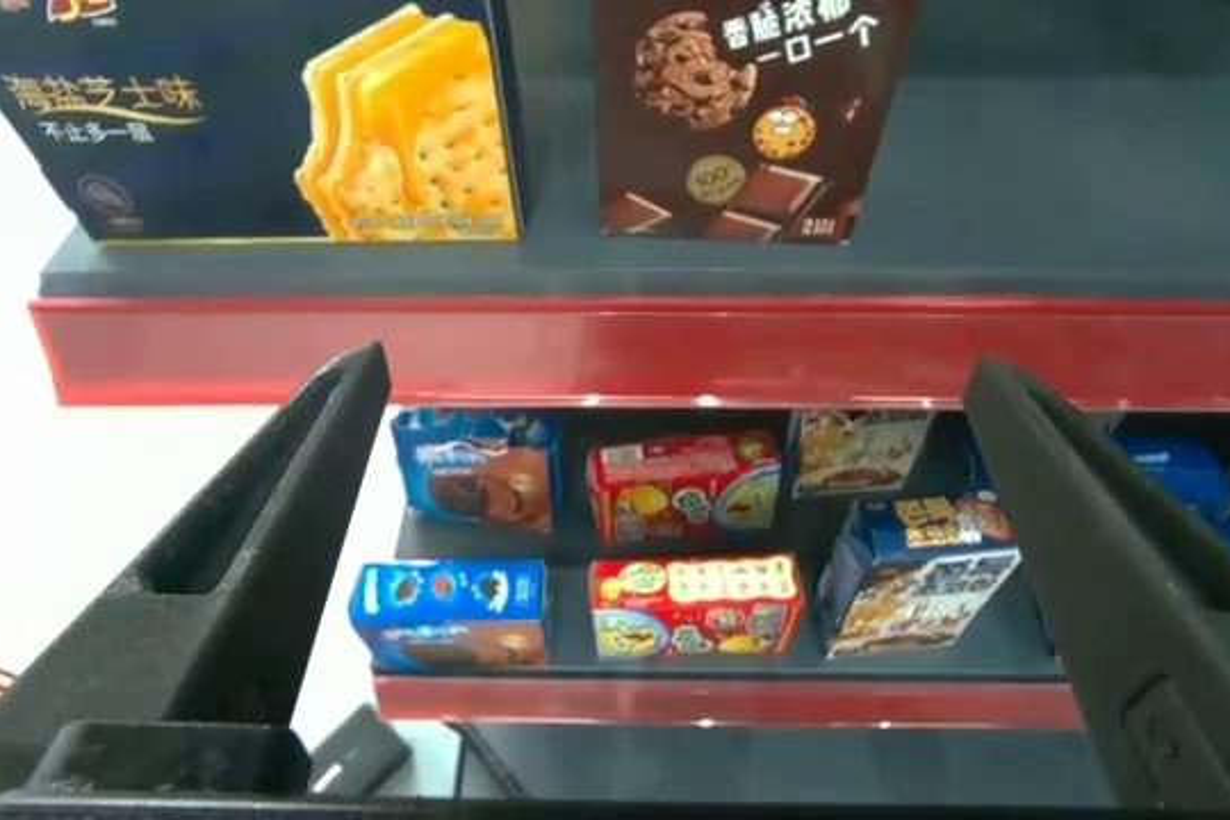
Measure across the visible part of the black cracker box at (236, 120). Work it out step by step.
True size ≈ 16.4 cm
Edge pixels: (7, 120), (504, 120)
Apparent size = 504 - 7 = 497 px
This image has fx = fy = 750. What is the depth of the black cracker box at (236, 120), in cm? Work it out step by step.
Depth = focal length × true size / apparent size = 750 × 16.4 / 497 = 24.7 cm
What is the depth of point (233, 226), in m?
0.27
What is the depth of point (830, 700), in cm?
56.4
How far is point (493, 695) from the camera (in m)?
0.58
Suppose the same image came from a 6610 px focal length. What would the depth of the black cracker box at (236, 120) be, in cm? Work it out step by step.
Depth = focal length × true size / apparent size = 6610 × 16.4 / 497 = 218.1 cm
